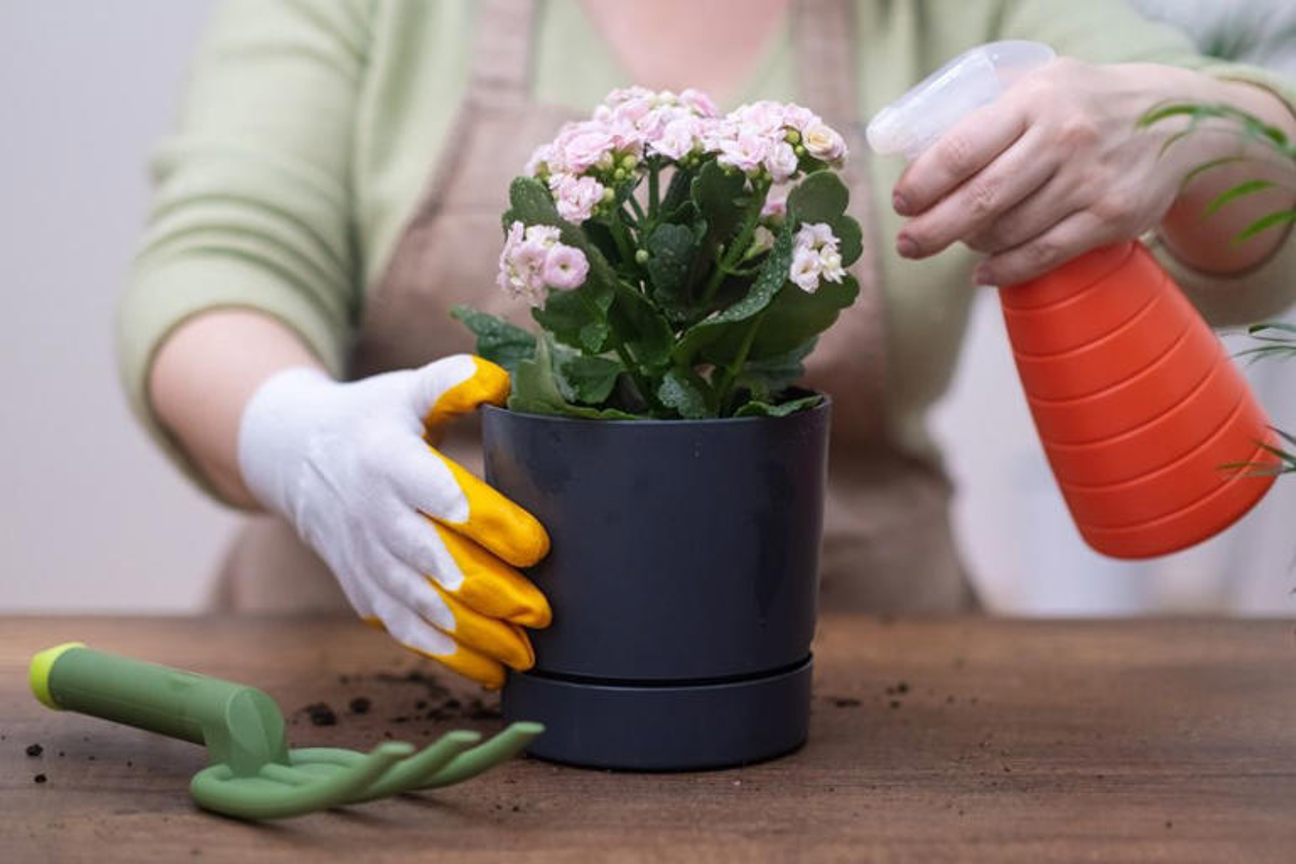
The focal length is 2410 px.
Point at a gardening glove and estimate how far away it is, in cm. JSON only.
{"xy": [400, 507], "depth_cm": 103.3}
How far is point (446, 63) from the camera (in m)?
1.442
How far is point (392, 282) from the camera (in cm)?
142.4
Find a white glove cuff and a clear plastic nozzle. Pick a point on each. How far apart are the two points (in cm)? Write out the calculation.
White glove cuff: pixel (280, 434), depth ≈ 112.7 cm
Clear plastic nozzle: pixel (952, 95), depth ≈ 104.9 cm
Gap in the image plane ≈ 33.9 cm
Depth gap = 112.7 − 104.9 = 7.8 cm
Distance = √(gap in the image plane² + depth gap²) = √(33.9² + 7.8²) = 34.8 cm
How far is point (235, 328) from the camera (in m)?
1.264
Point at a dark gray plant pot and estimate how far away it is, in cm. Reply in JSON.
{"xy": [669, 583], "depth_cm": 97.3}
